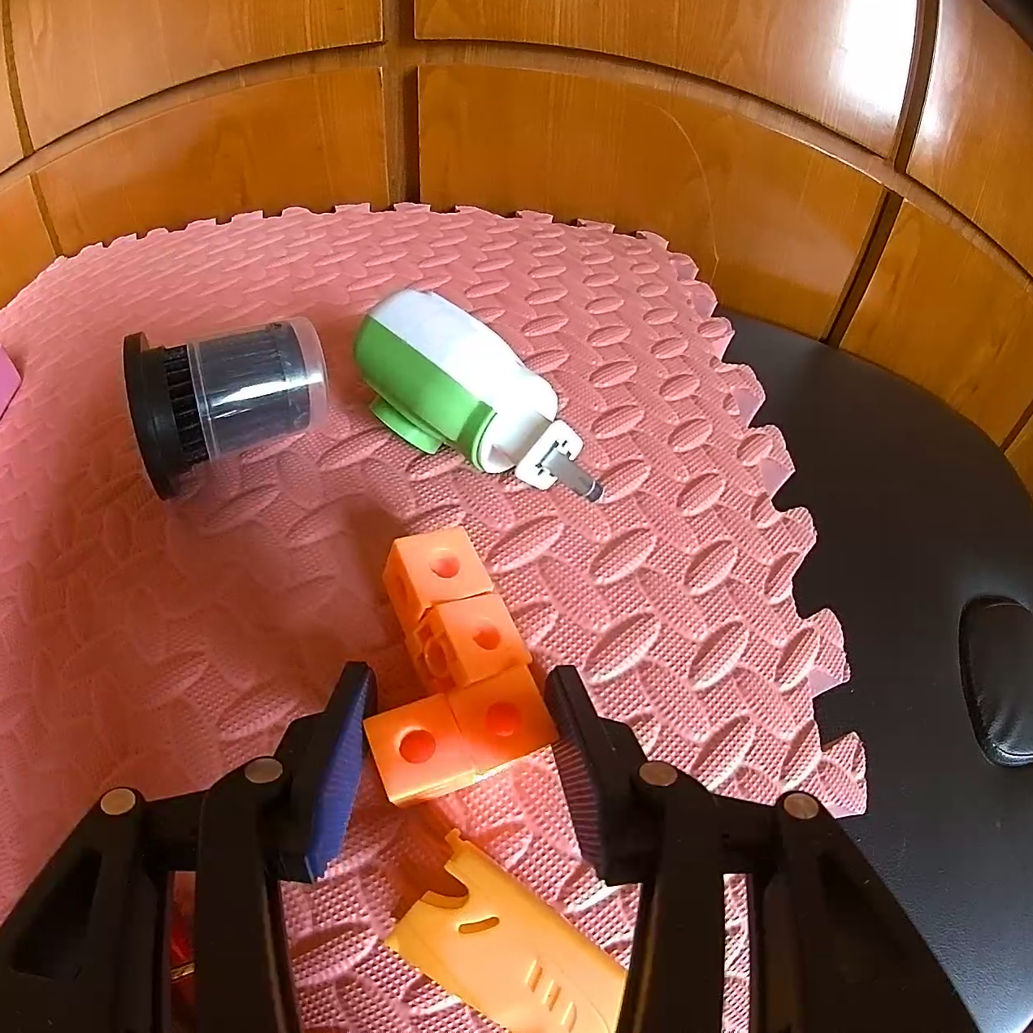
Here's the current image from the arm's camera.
Question: is the orange block at [431, 568] less than 3.9 centimetres across
Return a boolean.
Answer: True

Question: Using the orange block at [431, 568] as the anchor, which vertical direction in the image is the green-white toy? Answer up or down.
Answer: Up

